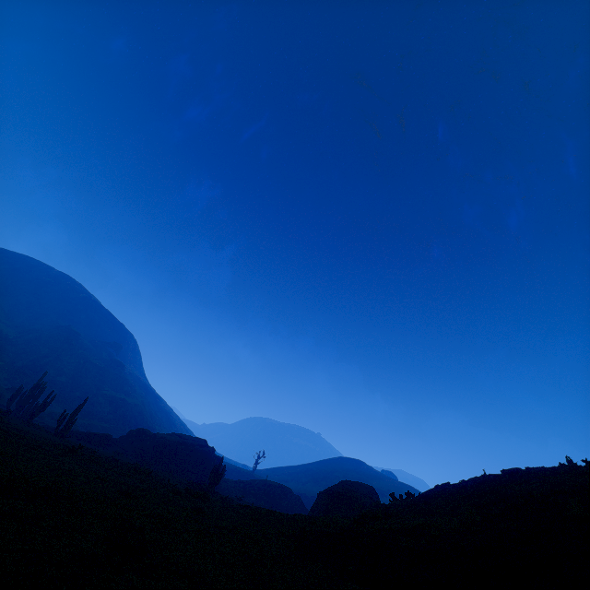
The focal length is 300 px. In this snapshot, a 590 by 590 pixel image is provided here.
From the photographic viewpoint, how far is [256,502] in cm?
4069

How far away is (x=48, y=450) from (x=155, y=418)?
7478 centimetres

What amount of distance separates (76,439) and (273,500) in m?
27.0

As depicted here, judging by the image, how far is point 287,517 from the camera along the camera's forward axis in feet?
38.0

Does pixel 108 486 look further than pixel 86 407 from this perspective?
No

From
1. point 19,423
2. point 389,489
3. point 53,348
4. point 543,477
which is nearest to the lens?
point 543,477

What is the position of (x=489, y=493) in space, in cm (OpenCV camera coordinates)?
(709, 723, 1073)

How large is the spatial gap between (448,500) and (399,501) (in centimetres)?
454

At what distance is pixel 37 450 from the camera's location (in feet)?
40.6

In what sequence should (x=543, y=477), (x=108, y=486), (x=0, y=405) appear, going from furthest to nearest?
1. (x=0, y=405)
2. (x=543, y=477)
3. (x=108, y=486)

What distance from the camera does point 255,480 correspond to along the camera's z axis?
47.5m

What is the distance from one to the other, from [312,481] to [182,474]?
171 ft

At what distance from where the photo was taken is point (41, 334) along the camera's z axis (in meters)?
75.2

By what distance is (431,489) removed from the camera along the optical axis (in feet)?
43.3

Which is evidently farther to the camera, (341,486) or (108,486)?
(341,486)

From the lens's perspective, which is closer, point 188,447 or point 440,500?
point 440,500

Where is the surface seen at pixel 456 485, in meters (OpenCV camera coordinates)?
(6.78, 7.98, 12.37)

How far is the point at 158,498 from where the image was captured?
10781 millimetres

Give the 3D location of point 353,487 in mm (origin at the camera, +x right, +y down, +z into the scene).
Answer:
(5206, 17093, 26234)

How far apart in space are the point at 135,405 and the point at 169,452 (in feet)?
145

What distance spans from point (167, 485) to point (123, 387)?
7172cm

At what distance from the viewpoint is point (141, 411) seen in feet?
240

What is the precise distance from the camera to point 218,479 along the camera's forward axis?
86.4 ft
